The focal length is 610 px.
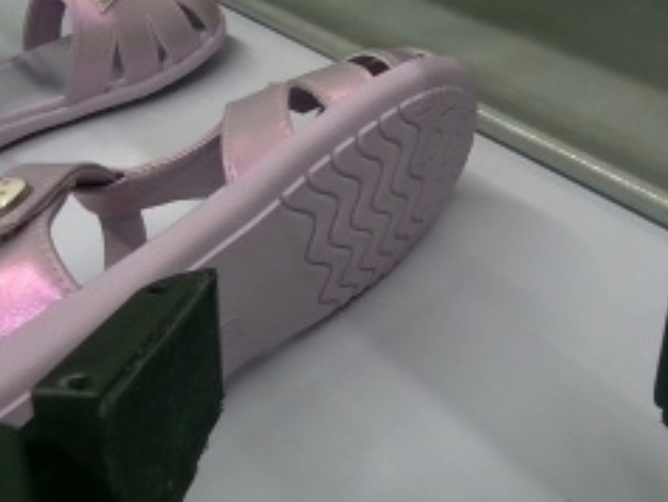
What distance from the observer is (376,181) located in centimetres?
15.4

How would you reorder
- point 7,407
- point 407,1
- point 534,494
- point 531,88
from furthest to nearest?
point 407,1
point 531,88
point 534,494
point 7,407

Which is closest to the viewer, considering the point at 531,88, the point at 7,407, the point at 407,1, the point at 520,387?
the point at 7,407

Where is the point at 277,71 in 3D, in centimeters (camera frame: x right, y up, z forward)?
(-2.6, 8.4, 29.1)

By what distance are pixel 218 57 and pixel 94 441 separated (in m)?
0.270

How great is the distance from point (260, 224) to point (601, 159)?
0.145 m

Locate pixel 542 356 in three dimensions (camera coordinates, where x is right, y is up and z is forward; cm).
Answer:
(5.8, -3.0, 16.7)

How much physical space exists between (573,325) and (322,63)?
18.0 cm

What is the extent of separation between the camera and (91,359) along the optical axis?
7.1 centimetres

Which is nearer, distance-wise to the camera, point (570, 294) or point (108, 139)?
point (570, 294)

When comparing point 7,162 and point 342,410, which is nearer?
point 342,410

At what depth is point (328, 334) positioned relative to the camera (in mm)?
182

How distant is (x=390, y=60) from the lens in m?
0.155

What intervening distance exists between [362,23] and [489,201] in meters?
0.144

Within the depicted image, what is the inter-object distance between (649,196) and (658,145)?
1.48 inches

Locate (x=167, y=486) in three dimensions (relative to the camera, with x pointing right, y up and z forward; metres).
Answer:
(-0.020, -0.029, 0.077)

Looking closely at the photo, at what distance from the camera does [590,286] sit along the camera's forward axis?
0.182 m

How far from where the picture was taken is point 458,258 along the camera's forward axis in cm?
19.6

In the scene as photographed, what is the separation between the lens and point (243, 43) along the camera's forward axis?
1.028ft

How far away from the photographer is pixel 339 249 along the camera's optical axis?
0.523ft

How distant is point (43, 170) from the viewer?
0.499 ft

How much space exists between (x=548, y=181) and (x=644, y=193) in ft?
0.108
